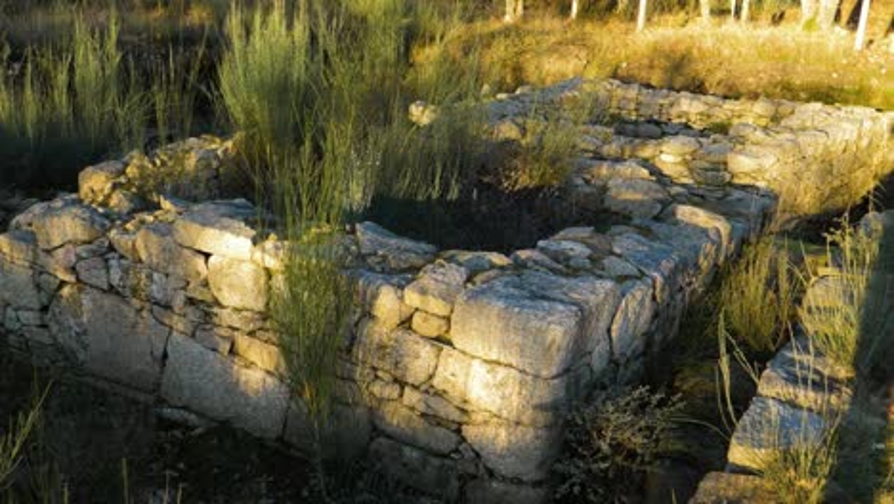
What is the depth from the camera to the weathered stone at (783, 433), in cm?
275.2
